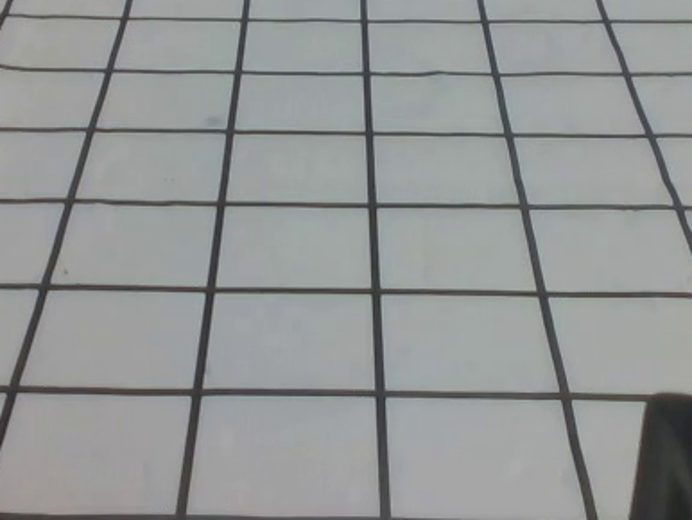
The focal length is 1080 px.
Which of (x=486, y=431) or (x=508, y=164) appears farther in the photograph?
(x=508, y=164)

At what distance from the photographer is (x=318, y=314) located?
313 millimetres

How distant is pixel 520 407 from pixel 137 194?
0.479 feet

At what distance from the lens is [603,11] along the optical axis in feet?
1.47

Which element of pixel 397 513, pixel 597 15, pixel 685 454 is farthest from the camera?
pixel 597 15

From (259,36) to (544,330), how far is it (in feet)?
0.61

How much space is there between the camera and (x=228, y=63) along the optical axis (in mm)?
416

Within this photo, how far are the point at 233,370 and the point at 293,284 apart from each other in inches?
1.49

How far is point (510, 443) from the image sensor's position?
0.916 ft

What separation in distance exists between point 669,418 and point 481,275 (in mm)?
220

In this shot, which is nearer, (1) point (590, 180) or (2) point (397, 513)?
(2) point (397, 513)

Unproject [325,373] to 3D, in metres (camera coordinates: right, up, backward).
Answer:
(-0.006, -0.031, -0.296)

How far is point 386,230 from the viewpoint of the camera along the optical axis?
0.34 metres

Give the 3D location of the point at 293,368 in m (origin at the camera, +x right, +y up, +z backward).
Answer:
(-0.015, -0.030, -0.297)

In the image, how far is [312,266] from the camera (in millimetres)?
329

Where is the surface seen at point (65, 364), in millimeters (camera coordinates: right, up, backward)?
(-77, -29, -298)

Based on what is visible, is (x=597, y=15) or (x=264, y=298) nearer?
(x=264, y=298)

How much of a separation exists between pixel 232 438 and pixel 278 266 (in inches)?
2.64

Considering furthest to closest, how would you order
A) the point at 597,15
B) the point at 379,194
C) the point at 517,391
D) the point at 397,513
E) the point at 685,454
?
the point at 597,15 → the point at 379,194 → the point at 517,391 → the point at 397,513 → the point at 685,454

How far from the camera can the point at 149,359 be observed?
0.30 m

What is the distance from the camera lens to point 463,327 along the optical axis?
0.31 metres

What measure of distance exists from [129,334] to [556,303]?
123mm

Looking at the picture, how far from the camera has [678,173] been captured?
1.197 feet
